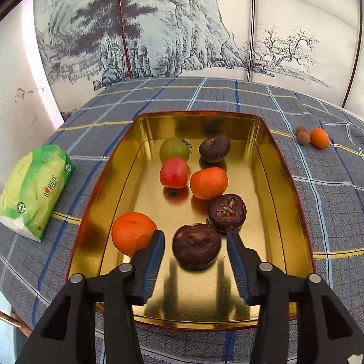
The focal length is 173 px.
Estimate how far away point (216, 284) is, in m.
0.134
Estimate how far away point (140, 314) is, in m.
0.115
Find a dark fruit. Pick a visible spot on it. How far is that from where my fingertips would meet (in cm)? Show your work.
Where the fingertips would meet: at (196, 235), depth ~ 13.1 cm
Dark fruit: at (196, 245), depth ~ 13.1 cm
Forward = object depth - fingertip depth = 13.1 - 13.1 = 0.0 cm
Right of the fingertips ~ 0.0 cm
Down from the fingertips ~ 0.9 cm
Straight-line distance = sqrt(forward**2 + right**2 + down**2) = sqrt(0.0**2 + 0.0**2 + 0.9**2) = 0.9 cm
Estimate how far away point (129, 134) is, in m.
0.198
